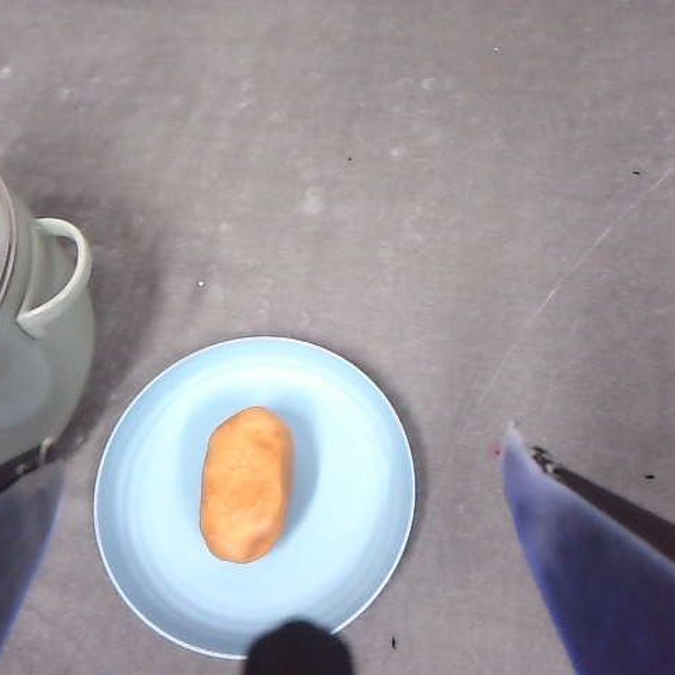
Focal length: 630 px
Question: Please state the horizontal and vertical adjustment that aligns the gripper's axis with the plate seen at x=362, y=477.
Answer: 4.8 cm to the right and 16.1 cm down.

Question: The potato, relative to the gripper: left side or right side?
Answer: Left.

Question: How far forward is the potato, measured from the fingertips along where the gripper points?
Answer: 18.9 cm.

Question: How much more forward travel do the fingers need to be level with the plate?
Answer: 23.2 cm.

